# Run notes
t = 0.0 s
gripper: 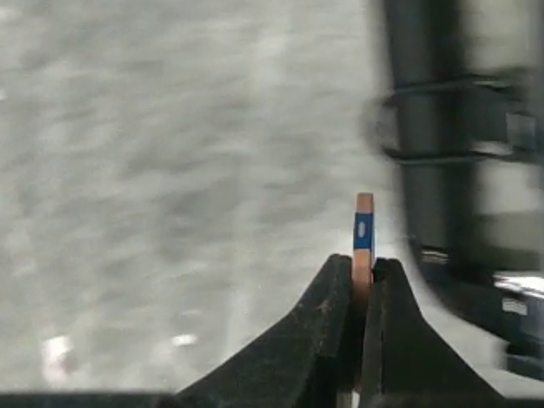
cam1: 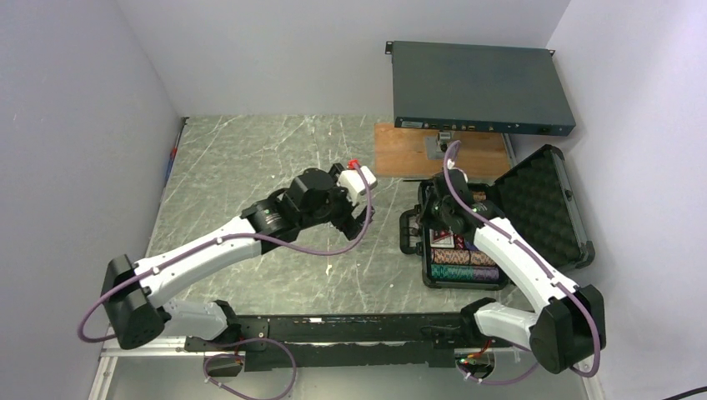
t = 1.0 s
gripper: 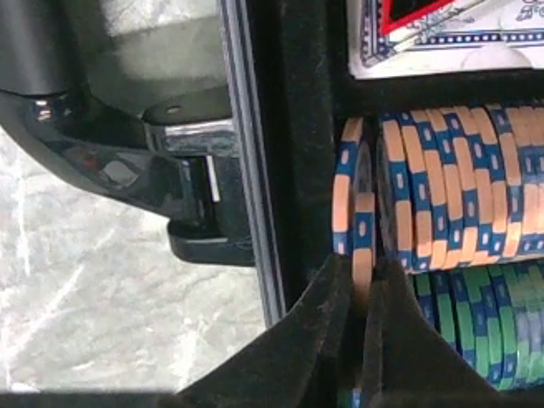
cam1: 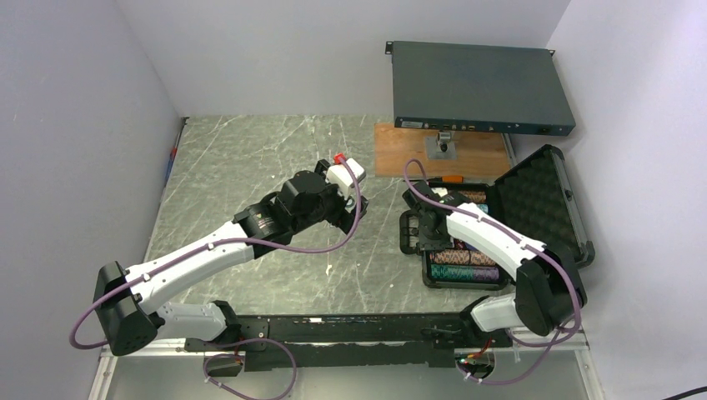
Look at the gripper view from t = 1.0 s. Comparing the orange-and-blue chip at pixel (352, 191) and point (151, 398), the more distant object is the orange-and-blue chip at pixel (352, 191).
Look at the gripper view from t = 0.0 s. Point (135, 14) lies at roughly 29.9 centimeters from the camera.
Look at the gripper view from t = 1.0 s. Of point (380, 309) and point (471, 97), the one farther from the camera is point (471, 97).
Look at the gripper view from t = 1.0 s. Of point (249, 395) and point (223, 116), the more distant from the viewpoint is point (223, 116).
